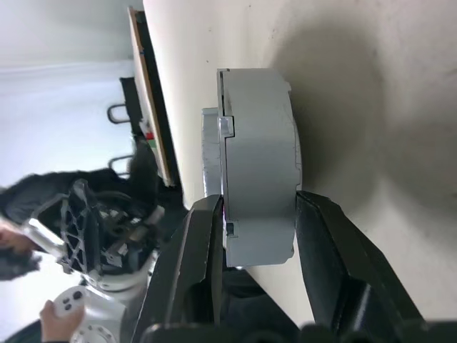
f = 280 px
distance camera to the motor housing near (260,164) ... 9.1 cm
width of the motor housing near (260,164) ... 3.6 cm
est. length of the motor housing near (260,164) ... 7.7 cm
